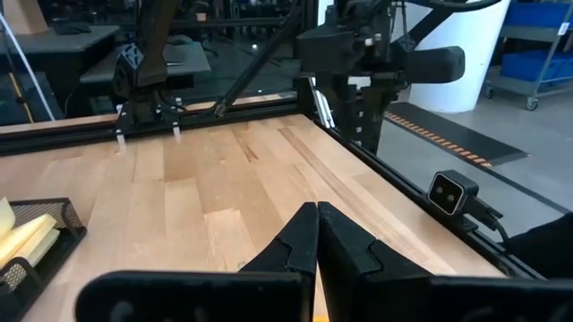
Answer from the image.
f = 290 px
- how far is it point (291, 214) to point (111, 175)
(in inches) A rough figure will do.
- ~12 in
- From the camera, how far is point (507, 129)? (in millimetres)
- ~2643 mm
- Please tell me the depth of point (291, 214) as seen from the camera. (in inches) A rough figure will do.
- ~15 in
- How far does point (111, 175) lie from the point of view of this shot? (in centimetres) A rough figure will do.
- ~47 cm
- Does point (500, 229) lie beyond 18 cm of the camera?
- Yes
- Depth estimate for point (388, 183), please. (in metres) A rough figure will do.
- ~0.45 m
